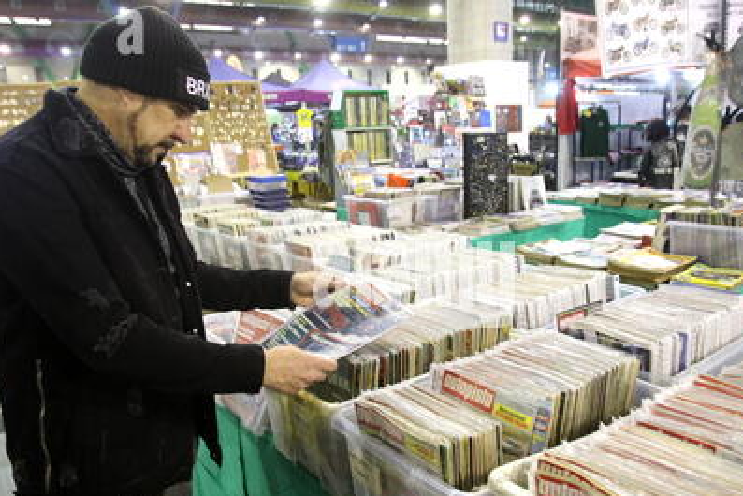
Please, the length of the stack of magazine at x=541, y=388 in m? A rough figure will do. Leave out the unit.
0.4
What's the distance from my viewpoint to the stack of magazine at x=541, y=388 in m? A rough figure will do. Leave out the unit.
1.5
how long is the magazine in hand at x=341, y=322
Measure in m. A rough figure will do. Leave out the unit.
0.3
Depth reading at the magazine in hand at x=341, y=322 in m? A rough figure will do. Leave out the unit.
1.7
